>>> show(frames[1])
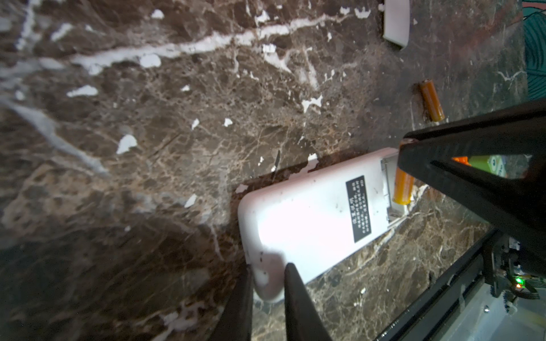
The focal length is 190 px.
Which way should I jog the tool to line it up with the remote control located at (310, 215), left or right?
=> Right.
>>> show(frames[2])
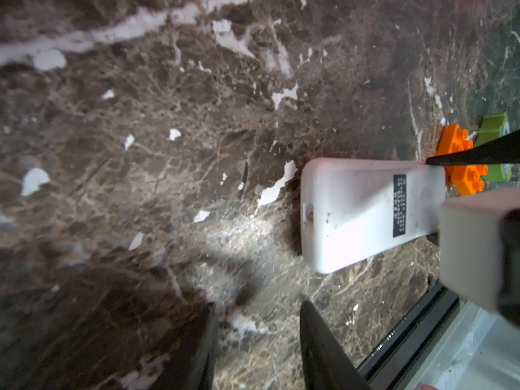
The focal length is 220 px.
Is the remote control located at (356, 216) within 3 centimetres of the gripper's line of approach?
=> Nope.
